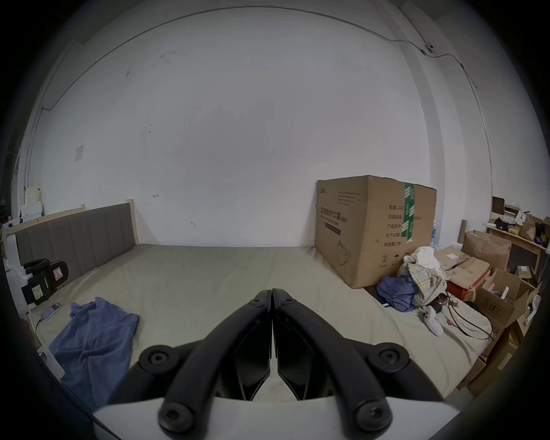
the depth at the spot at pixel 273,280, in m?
0.735 metres
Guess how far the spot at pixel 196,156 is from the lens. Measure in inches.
41.1 inches
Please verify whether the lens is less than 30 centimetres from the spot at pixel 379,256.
No
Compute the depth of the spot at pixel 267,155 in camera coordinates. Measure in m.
1.093 metres
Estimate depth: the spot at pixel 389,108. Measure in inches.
41.8 inches
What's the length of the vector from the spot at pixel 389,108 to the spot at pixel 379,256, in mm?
1459 millimetres
